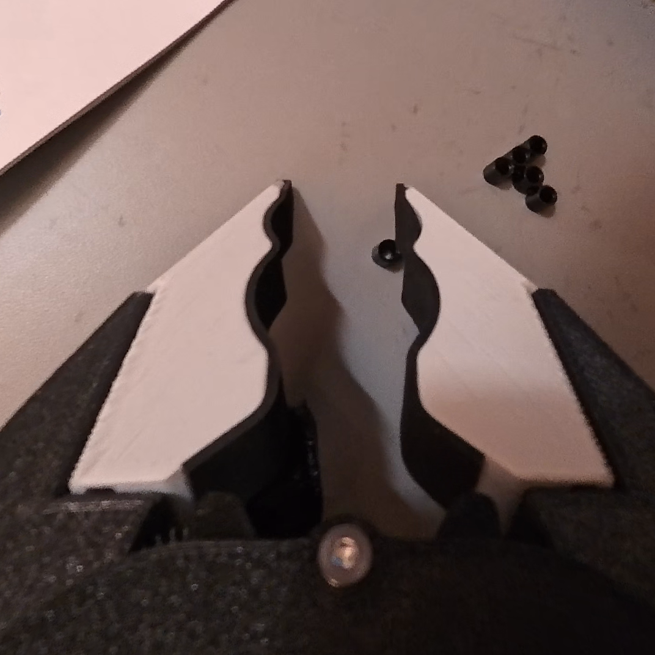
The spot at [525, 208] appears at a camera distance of 0.164 m.
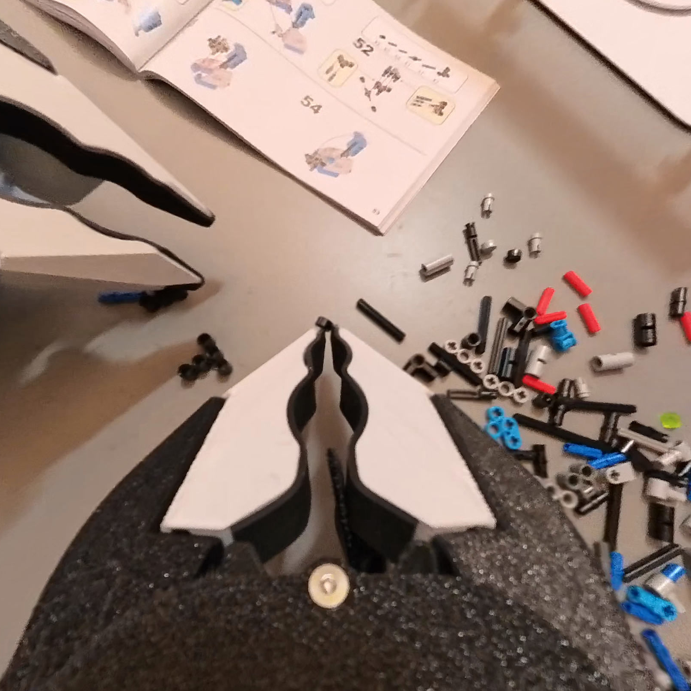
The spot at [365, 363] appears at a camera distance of 0.109 m.
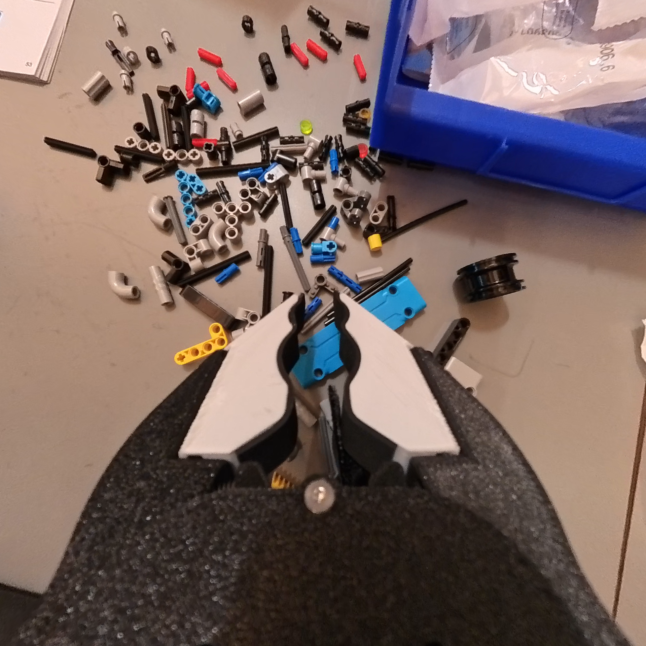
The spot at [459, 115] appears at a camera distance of 0.127 m.
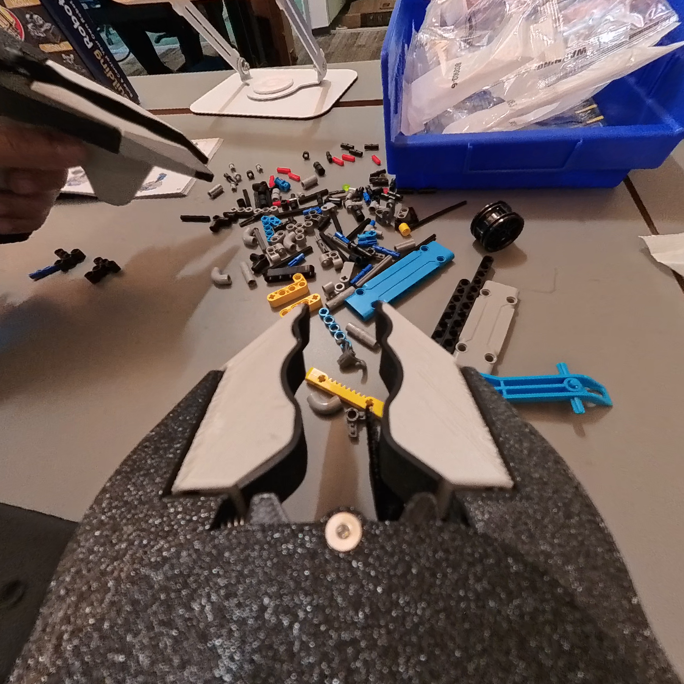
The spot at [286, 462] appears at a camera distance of 0.070 m.
